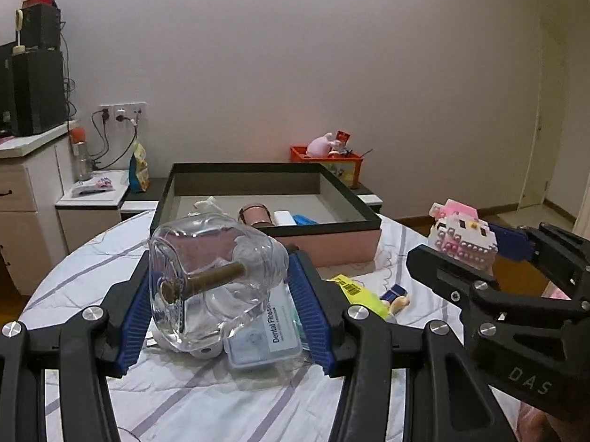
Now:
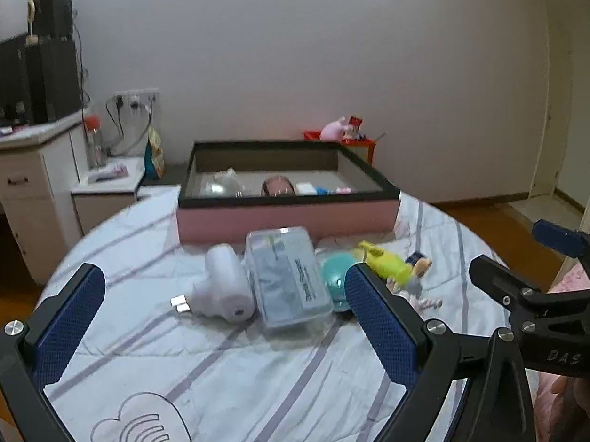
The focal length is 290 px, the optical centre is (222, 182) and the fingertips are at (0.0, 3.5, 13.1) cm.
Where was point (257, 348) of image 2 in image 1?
[223, 387]
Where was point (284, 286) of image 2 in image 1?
[252, 326]
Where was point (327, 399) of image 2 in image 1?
[292, 439]
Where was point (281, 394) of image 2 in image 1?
[245, 433]
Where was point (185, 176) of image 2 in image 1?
[161, 201]
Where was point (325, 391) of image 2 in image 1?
[291, 431]
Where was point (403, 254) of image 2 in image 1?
[382, 286]
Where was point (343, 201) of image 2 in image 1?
[321, 232]
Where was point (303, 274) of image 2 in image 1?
[272, 315]
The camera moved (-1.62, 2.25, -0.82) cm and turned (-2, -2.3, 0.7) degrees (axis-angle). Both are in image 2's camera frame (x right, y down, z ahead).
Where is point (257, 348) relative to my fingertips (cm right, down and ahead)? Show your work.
Same point in image 1: (223, 387)
Lens distortion: too large to triangulate
Depth by eye ≈ 19.6 cm
Right of the camera ≈ 2.7 cm
Down from the camera ≈ 12.8 cm
Offset = (right, down, depth) - fingertips = (2.7, 12.8, 19.6) - (0.0, 3.5, 13.1) = (2.7, 9.3, 6.5) cm
If I closed now, would that point be between the fingertips? no
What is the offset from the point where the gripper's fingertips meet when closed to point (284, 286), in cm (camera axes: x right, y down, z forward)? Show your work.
Same point in image 1: (252, 326)
Lens distortion: too large to triangulate
Depth by eye ≈ 21.5 cm
Right of the camera ≈ 4.9 cm
Down from the camera ≈ 8.3 cm
Offset = (right, down, depth) - fingertips = (4.9, 8.3, 21.5) - (0.0, 3.5, 13.1) = (4.9, 4.8, 8.4) cm
If I closed now, would that point be between the fingertips? no
